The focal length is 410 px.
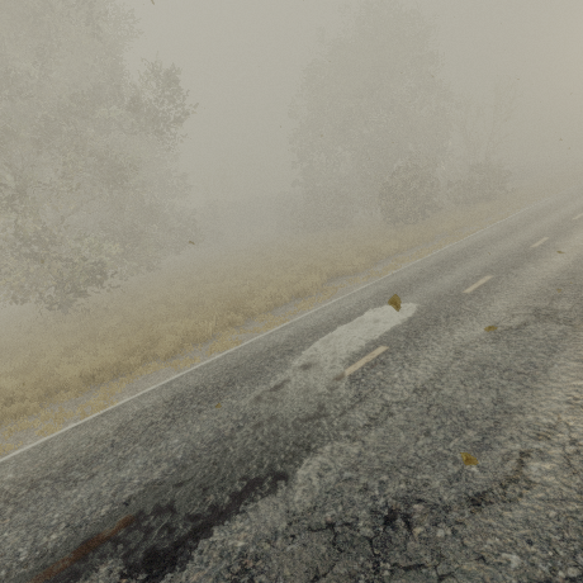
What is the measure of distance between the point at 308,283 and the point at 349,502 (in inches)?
410

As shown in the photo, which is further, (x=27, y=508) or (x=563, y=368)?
(x=563, y=368)

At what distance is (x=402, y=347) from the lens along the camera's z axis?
7654 mm

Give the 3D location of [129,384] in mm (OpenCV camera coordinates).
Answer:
(-3755, 2113, 9338)

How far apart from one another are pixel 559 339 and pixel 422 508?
14.3 feet

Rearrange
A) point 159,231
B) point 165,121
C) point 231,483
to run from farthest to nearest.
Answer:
point 159,231 → point 165,121 → point 231,483

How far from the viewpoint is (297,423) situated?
5803mm

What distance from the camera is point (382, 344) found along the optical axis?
801cm

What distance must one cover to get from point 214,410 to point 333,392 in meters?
1.93

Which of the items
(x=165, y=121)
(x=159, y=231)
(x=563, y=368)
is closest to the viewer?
(x=563, y=368)

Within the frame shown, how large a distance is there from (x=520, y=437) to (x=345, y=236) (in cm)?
2412

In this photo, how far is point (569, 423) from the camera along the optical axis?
4.95 metres

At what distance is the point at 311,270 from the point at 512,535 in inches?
488

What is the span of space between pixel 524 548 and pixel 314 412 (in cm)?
286

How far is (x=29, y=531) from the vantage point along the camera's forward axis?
4.64 m

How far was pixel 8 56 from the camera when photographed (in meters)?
15.0

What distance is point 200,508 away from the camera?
4.51m

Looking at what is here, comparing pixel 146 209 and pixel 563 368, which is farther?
pixel 146 209

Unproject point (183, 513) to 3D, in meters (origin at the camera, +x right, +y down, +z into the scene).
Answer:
(-1.17, 2.33, 4.48)

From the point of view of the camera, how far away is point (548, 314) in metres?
7.96

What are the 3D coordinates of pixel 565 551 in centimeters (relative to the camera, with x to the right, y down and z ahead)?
(209, 197, 354)

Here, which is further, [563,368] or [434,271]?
[434,271]

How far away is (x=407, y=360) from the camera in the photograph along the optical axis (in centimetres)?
711
